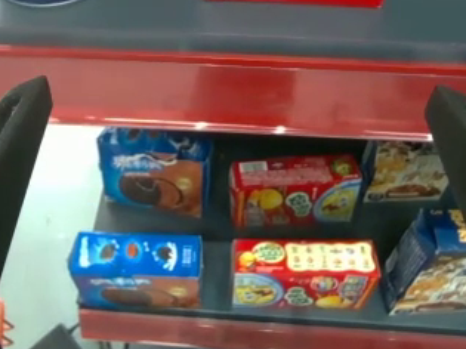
**What is the distance between the camera and the orange box at (320, 274)?
A: 50 cm
B: 94 cm
C: 26 cm
D: 180 cm**
A

**Okay, and how long is the orange box at (320, 274)?
A: 15 cm
B: 8 cm**
A

